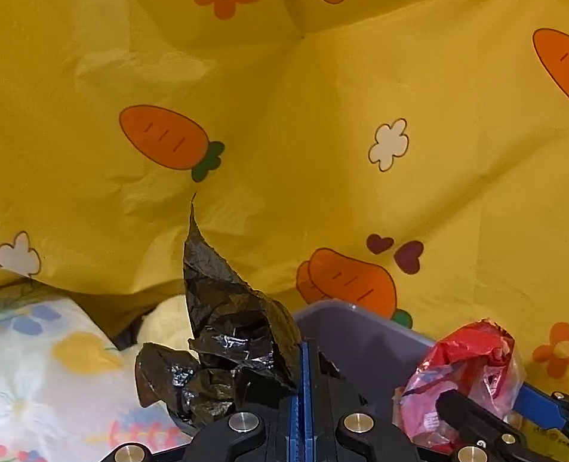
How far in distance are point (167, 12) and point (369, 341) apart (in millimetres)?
472

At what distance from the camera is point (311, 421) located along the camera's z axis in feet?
0.265

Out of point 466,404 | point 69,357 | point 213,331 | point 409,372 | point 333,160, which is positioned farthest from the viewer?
point 333,160

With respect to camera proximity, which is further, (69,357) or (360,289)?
(360,289)

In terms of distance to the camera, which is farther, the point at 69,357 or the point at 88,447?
the point at 69,357

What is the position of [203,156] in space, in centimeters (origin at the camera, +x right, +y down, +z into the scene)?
(-11.8, -10.9, 51.3)

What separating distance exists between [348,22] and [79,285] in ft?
1.650

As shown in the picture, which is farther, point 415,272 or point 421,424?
point 415,272

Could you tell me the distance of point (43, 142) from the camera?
342 millimetres

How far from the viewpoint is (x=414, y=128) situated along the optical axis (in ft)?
1.372

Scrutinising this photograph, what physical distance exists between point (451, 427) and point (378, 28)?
46.6cm

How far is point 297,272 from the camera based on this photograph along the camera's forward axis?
1.781 ft

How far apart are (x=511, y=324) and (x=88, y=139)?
58.4 cm

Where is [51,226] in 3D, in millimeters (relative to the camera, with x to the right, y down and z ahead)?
(-275, -11, 365)

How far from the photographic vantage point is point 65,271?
388 millimetres

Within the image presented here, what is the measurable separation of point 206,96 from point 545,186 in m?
0.445

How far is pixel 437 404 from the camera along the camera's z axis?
0.156 metres

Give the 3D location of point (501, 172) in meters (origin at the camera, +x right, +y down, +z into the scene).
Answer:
(0.251, -0.073, 0.366)

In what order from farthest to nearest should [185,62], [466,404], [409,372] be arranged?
[185,62]
[409,372]
[466,404]

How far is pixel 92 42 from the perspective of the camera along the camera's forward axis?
35.8 cm

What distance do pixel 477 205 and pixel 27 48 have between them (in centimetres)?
55.5

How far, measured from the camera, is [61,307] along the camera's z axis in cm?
37.3

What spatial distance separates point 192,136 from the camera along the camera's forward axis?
487 mm
